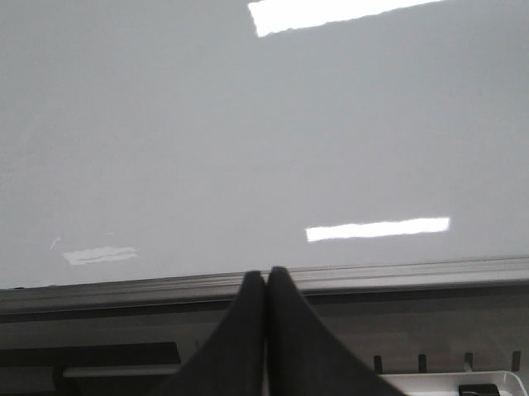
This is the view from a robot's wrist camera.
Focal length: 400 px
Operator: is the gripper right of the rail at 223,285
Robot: Yes.
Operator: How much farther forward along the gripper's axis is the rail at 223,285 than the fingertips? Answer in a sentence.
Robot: The forward offset of the rail at 223,285 from the gripper's fingertips along the gripper's axis is 17.9 cm.
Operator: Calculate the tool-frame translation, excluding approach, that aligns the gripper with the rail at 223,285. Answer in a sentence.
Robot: Aligning the claw with the rail at 223,285 in gripper coordinates takes 3.4 cm left and 11.6 cm down.
